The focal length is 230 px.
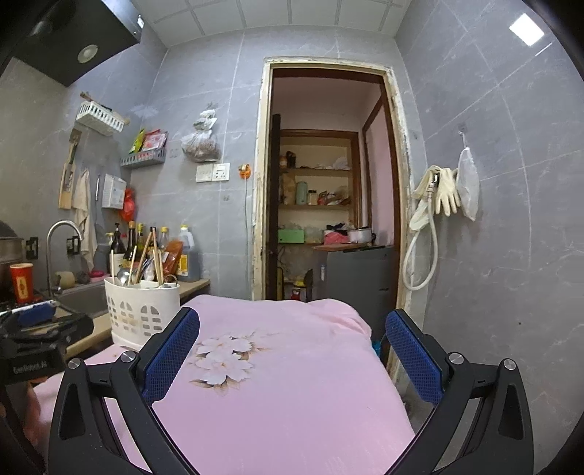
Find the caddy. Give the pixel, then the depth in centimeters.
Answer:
(141, 311), 29.4 centimeters

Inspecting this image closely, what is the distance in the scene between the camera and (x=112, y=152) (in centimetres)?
81.2

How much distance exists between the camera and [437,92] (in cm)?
69.8

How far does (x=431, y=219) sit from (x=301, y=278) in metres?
1.622

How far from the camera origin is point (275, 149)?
1.801 m

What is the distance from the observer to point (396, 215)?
107.0cm

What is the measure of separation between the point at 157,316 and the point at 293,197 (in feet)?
6.867

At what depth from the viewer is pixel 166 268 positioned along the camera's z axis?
854 millimetres

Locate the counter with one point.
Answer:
(190,287)

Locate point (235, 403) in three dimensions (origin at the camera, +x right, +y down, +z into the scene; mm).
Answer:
(-67, 200, 223)

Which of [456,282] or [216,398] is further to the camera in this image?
[456,282]

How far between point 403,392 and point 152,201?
174.8 cm

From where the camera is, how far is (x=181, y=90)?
0.981m

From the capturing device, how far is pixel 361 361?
0.320 m

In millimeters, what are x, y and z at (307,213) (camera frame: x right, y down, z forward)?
(186, -319, 2325)

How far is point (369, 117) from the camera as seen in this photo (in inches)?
69.70

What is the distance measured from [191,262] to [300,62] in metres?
1.221

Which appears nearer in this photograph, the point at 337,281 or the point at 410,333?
the point at 410,333

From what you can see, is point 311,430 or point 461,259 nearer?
point 311,430
